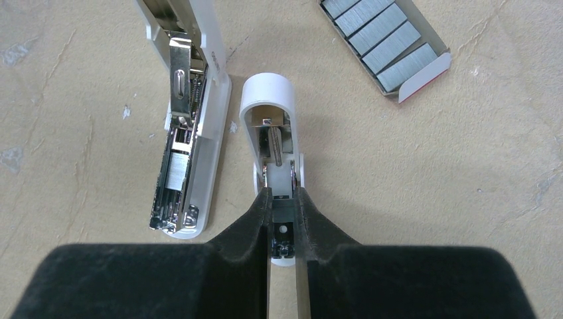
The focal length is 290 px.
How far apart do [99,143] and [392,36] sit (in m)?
0.194

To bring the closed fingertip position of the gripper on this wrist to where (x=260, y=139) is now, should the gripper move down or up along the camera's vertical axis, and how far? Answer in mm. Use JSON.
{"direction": "up", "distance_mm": 27}

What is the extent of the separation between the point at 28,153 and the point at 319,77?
198mm

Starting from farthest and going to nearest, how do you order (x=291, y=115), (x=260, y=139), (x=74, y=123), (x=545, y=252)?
(x=74, y=123) > (x=545, y=252) > (x=260, y=139) > (x=291, y=115)

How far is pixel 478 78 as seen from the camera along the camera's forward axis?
170 mm

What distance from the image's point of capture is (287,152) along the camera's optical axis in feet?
0.488

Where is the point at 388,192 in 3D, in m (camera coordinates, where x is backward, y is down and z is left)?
(-0.174, 0.017, -0.061)

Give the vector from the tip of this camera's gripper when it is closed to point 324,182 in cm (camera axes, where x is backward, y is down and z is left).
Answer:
(-2.7, -0.4, -2.4)

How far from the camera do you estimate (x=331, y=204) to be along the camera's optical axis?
0.176 metres

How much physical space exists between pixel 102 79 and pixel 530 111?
0.265 metres

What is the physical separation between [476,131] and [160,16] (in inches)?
7.03

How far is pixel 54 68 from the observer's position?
0.617ft

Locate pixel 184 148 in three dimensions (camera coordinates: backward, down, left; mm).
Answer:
(-154, -8, 55)

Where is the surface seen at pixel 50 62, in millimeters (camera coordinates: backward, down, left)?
(-188, -68, 157)

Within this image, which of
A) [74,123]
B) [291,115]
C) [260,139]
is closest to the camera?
[291,115]

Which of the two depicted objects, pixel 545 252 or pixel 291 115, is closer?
pixel 291 115

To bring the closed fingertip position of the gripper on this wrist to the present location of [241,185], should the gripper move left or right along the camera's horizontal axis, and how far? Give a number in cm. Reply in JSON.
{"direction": "left", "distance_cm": 2.7}

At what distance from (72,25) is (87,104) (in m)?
0.053

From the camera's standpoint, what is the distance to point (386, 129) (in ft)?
0.570

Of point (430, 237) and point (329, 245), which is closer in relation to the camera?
point (329, 245)

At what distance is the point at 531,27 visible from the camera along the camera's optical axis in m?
0.168

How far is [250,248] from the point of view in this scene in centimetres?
7.3

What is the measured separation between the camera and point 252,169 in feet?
0.588

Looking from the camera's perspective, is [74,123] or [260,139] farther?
[74,123]

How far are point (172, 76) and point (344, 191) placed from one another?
11.4 cm

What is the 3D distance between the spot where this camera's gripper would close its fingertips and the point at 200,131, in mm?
55

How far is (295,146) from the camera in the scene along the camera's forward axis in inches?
5.45
